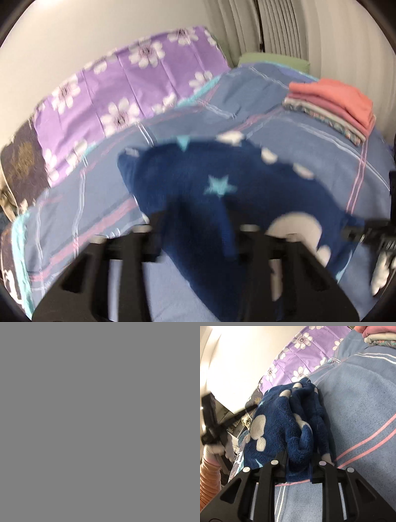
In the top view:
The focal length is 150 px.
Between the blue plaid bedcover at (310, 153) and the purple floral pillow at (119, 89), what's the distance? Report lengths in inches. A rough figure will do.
About 37 inches
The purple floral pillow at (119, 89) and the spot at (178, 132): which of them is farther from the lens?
The purple floral pillow at (119, 89)
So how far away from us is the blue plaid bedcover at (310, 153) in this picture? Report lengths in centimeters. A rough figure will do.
About 26 centimeters
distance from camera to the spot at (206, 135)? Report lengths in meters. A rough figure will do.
About 0.44 meters
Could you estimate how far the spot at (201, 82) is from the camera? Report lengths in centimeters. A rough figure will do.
About 93 centimeters
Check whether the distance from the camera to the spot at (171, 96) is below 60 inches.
Yes
